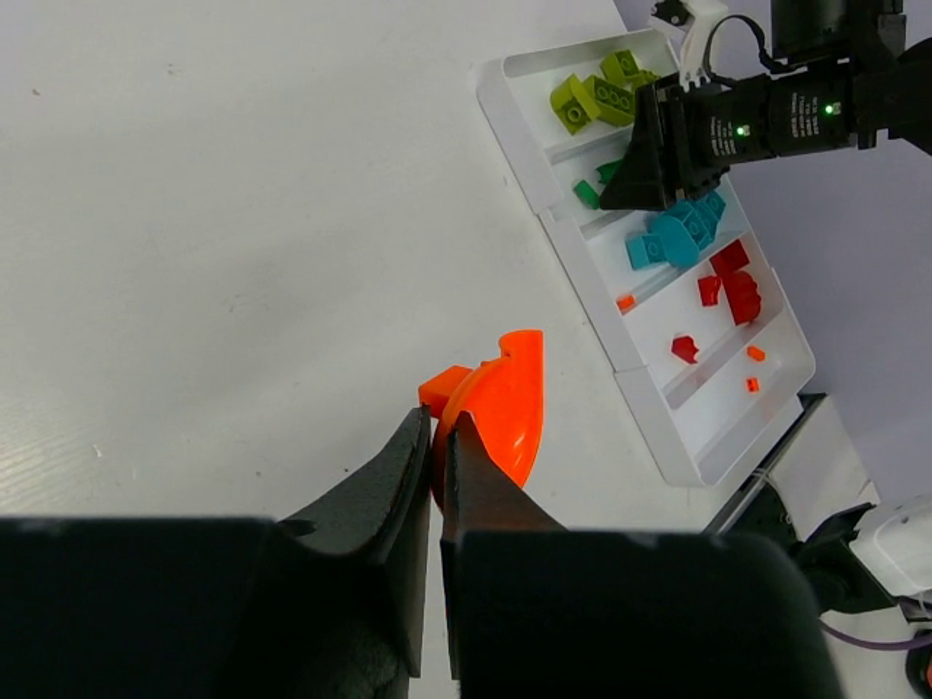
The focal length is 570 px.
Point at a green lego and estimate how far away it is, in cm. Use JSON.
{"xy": [574, 105], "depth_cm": 55.9}
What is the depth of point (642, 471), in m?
0.545
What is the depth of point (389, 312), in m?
0.436
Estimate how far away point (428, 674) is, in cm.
9.2
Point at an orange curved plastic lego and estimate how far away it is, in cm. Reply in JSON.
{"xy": [500, 392], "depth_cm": 15.2}
